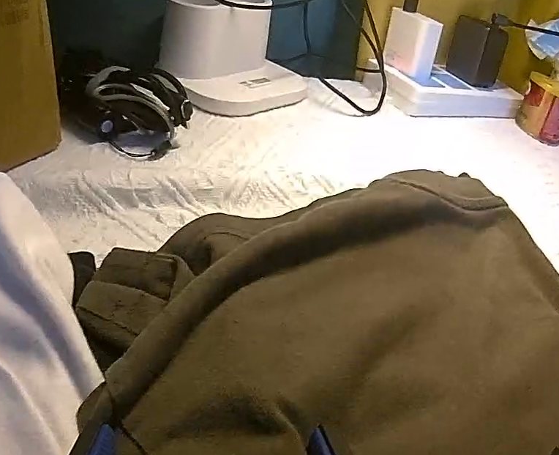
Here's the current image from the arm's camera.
Check which of point (228, 168) and point (471, 374) is farther from the camera. Use a full sentence.

As for point (228, 168) and point (471, 374), the farther away is point (228, 168).

Check which of point (285, 311) and point (224, 66) is farther from the camera. Use a full sentence.

As for point (285, 311) and point (224, 66), the farther away is point (224, 66).

Check which of point (48, 428) and point (212, 262) is farther from the camera. Use a full sentence.

As for point (48, 428) and point (212, 262), the farther away is point (212, 262).

How far away from the viewer does point (254, 174) sit? Answer in centimeters. A rough figure will do. Use a full sentence.

The estimated depth of point (254, 174) from the camera is 24 cm.

Point (212, 262) and point (254, 174): distance? Answer in centimeters. A rough figure will do. Use a full sentence.

Measured point to point, point (212, 262) and point (254, 174) are 10 cm apart.

Please compute the straight-line distance between point (224, 66) and point (228, 168). Answer in centimeters. A rough figure will do. Use a full sentence.

The vector from point (224, 66) to point (228, 168) has a length of 13 cm.

